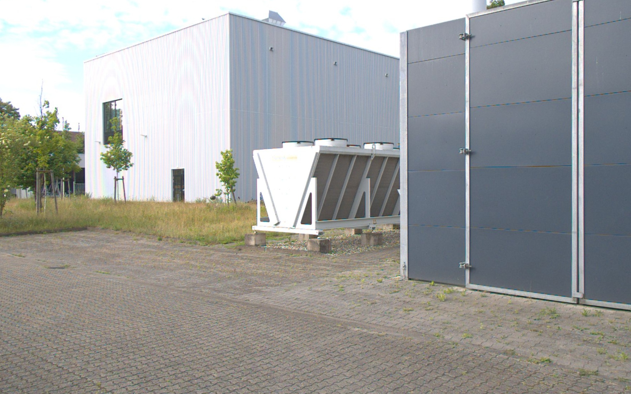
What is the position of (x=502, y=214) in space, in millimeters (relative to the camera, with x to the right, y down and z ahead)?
(2534, 231, 7642)

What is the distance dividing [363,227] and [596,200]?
8301 millimetres

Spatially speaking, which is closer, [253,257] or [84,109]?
[253,257]

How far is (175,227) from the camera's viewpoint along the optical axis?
20340 mm

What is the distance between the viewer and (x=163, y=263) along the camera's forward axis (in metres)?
12.8

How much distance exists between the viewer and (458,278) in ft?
27.2

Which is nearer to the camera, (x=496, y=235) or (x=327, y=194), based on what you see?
(x=496, y=235)

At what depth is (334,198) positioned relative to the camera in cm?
1437

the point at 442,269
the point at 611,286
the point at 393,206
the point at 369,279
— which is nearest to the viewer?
the point at 611,286

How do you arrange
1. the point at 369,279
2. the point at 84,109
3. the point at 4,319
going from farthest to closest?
the point at 84,109, the point at 369,279, the point at 4,319

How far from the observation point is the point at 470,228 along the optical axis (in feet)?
26.1

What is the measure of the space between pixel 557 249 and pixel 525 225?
0.49m

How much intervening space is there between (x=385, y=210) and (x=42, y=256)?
9.39 meters

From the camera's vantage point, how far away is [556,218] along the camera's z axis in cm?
714

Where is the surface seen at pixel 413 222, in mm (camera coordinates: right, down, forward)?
(1514, 377, 8701)

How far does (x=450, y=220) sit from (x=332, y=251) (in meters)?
5.27

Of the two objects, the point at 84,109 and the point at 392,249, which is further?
the point at 84,109

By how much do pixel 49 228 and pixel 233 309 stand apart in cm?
1539

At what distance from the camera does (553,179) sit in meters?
7.11

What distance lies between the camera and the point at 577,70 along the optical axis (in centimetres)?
688

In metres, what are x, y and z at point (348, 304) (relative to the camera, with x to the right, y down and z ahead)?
(0.44, 1.37, 7.57)

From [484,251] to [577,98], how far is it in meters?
2.26

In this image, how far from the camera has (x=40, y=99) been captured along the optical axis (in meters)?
22.2
